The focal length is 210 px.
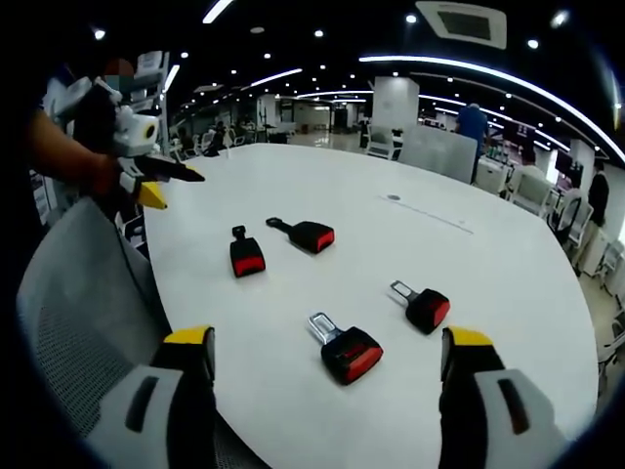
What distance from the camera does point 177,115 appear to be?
14.316 feet

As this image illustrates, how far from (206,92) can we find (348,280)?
7.172 meters

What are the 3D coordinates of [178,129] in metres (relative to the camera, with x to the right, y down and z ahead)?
(-4.095, -3.194, 4.280)

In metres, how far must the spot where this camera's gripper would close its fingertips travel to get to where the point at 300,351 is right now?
0.093

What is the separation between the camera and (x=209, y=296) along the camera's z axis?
0.251m

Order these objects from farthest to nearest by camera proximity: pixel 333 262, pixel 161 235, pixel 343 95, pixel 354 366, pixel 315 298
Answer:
pixel 343 95, pixel 161 235, pixel 333 262, pixel 315 298, pixel 354 366

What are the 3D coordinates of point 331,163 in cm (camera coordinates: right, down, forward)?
(5.4, -36.1, 93.1)

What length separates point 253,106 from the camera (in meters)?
5.393

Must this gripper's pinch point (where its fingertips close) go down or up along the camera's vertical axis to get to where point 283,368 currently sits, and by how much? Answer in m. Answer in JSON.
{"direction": "down", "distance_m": 0.068}

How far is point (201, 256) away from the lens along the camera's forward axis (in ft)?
1.063

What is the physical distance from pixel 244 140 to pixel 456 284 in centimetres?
588.7

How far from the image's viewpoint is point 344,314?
0.240 m

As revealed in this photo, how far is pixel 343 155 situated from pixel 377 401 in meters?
1.161

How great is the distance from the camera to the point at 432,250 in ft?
1.157

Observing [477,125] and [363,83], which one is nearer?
[477,125]

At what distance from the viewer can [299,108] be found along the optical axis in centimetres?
563.2

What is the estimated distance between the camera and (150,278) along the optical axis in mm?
279

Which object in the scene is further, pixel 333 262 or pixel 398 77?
pixel 398 77

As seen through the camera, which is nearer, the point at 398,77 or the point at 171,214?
the point at 171,214

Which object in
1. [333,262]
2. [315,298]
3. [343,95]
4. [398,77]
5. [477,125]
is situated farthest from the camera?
[343,95]

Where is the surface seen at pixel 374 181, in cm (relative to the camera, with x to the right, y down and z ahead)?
(19.6, -21.2, 70.7)

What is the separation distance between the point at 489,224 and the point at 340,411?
630 mm

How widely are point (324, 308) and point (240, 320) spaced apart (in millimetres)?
105

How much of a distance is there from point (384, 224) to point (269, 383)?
0.373 meters

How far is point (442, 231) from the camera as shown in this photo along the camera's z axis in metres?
0.417

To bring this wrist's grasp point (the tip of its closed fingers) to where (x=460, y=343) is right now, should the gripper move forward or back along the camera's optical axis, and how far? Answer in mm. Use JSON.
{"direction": "back", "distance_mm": 54}

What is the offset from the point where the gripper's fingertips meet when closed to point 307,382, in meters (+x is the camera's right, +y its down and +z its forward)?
(-0.017, 0.076, 0.040)
